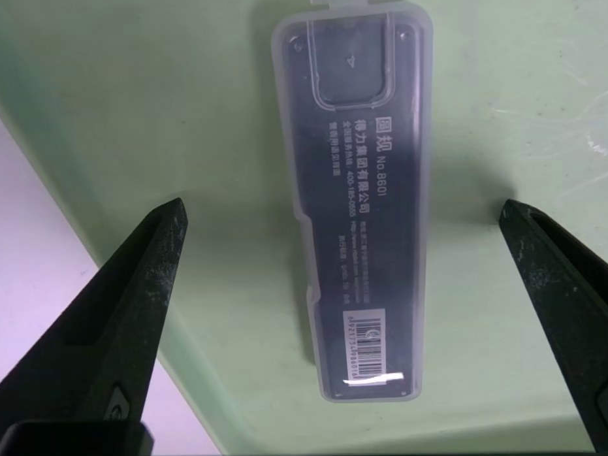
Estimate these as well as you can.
(1) What's the camera depth reading for the case seen at x=358, y=208, in metres?
Solution: 0.11
(2) Can you tell how far the spot at pixel x=368, y=105 is from the camera, in metres?
Solution: 0.10
(3) From the camera, how far is the spot at pixel x=346, y=194, in metres?
Solution: 0.11
(4) Guess how far the spot at pixel x=474, y=40 is from the lens. Use metres.
Solution: 0.10
(5) Order the spot at pixel x=398, y=366 and the spot at pixel x=543, y=281 by distance to the camera: which is closest?
Solution: spot at pixel x=543, y=281
